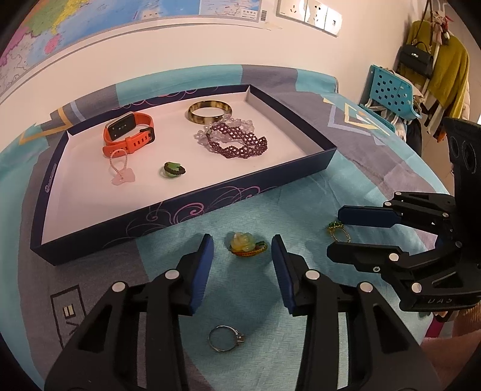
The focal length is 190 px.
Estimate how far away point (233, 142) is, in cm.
20.1
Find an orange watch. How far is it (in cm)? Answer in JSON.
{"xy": [124, 124], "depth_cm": 18.5}
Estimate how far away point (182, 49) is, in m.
0.250
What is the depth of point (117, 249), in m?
0.111
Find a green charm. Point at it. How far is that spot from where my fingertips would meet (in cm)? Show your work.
Where the fingertips would meet: at (241, 242), depth ~ 13.1 cm
Green charm: at (173, 168), depth ~ 15.0 cm
Ahead = object depth - fingertip depth = 15.0 - 13.1 = 1.9 cm
Right of the fingertips ~ -5.9 cm
Down from the fingertips ~ -5.6 cm
Distance = sqrt(ahead**2 + right**2 + down**2) = sqrt(1.9**2 + (-5.9)**2 + (-5.6)**2) = 8.4 cm
